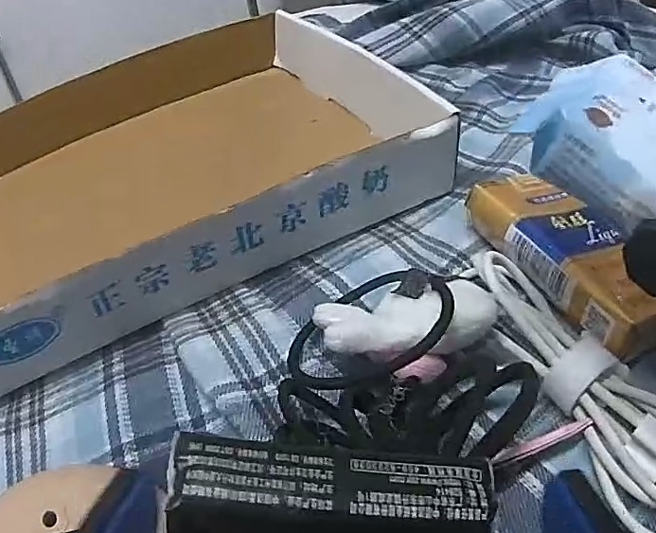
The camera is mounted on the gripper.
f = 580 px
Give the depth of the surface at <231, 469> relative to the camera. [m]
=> It's about 0.102m away.
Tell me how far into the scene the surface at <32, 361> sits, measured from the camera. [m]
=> Depth: 0.194m.
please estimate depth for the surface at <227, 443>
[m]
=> Around 0.106m.
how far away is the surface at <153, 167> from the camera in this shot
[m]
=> Approximately 0.300m.
